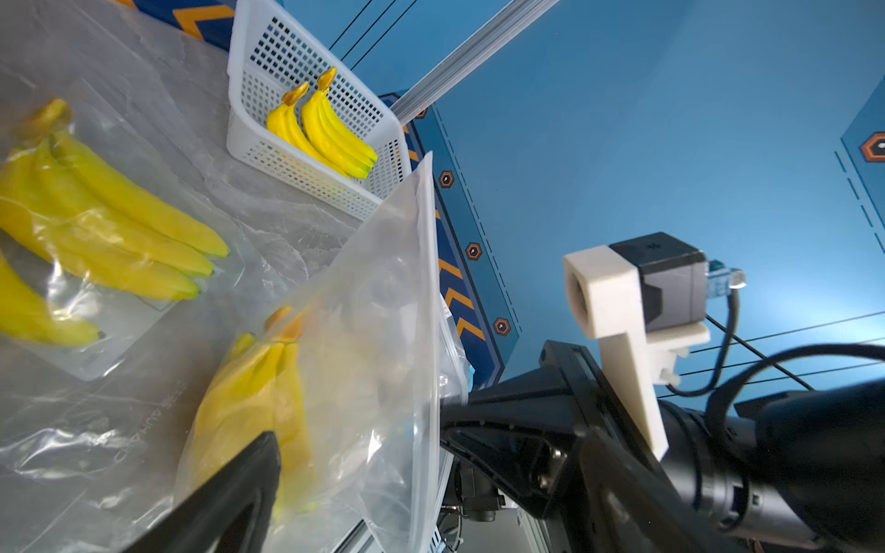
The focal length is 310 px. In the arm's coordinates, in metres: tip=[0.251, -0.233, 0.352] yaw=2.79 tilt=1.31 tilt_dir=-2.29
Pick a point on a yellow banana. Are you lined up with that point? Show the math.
Yellow banana: at (75, 202)
Where the gripper would land if it went straight down: (105, 497)
Error right in the picture ≈ -0.131 m
Error up in the picture ≈ 0.199 m
Picture right, in the arm's axes = (cos(yaw), sin(yaw)) = (cos(2.79), sin(2.79)) = (-0.939, 0.344)
Picture up, in the arm's axes = (-sin(yaw), cos(yaw)) = (-0.344, -0.939)
Move = error right * picture right + error up * picture up = -0.131 * (-0.939, 0.344) + 0.199 * (-0.344, -0.939) = (0.055, -0.232) m
Goal = tip + move = (0.251, -0.233) + (0.055, -0.232) = (0.306, -0.465) m
Length of the move = sqrt(0.055^2 + (-0.232)^2) = 0.238 m
Lined up (within 0.02 m)? 0.238 >= 0.02, so no
